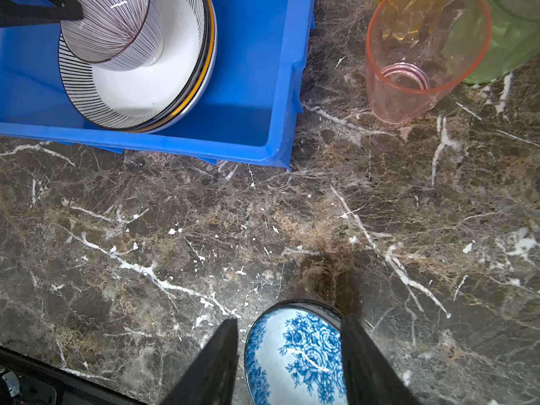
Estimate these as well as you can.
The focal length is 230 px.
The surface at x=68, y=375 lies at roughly 36.7 cm from the camera.
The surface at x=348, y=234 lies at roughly 25.2 cm from the camera.
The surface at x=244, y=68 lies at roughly 29.6 cm from the camera.
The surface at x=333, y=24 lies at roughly 26.9 cm from the camera.
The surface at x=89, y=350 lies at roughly 35.8 cm from the camera.
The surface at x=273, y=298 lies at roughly 27.5 cm from the camera.
